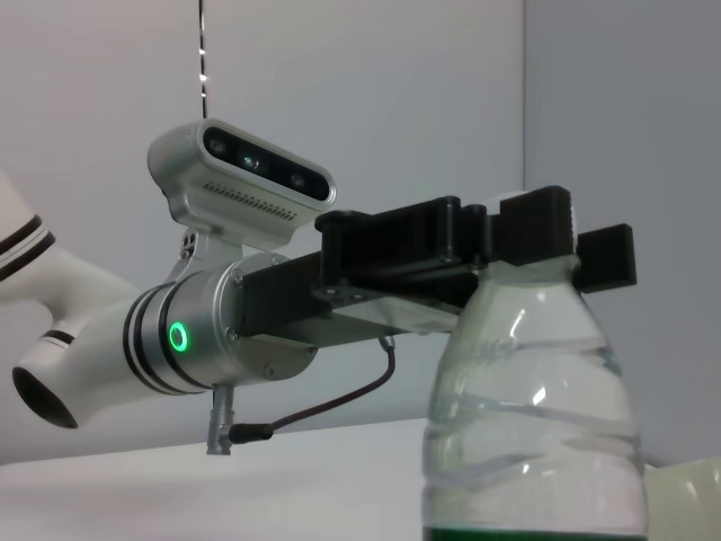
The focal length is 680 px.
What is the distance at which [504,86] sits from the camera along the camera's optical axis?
805 millimetres

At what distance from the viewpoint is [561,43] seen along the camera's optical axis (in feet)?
2.42

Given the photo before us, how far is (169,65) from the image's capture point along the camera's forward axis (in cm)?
69.9

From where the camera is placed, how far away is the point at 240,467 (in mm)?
647

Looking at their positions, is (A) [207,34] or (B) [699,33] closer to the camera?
(B) [699,33]

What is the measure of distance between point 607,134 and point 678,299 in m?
0.18

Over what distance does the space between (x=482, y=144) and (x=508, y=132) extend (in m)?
0.04

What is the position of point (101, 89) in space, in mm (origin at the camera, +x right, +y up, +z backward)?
(-264, 181, -683)

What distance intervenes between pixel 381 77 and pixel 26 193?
385 millimetres

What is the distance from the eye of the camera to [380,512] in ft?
1.79

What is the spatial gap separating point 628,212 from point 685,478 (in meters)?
0.27

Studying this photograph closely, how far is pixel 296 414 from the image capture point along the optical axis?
0.75m

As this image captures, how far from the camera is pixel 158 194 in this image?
70.6 centimetres

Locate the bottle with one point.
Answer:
[530,407]

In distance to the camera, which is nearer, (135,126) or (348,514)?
(348,514)

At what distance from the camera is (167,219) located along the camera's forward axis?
0.71m

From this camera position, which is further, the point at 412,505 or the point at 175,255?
the point at 175,255

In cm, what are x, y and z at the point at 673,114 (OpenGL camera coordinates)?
(26.6, 13.8, -60.1)
